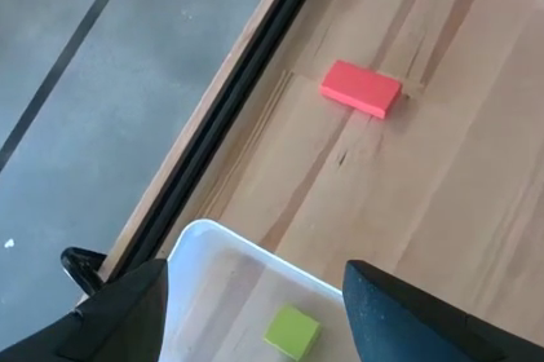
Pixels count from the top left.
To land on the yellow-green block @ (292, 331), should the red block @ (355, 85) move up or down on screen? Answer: Down
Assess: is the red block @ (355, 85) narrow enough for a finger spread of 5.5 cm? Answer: Yep
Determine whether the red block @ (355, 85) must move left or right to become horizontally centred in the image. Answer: Left
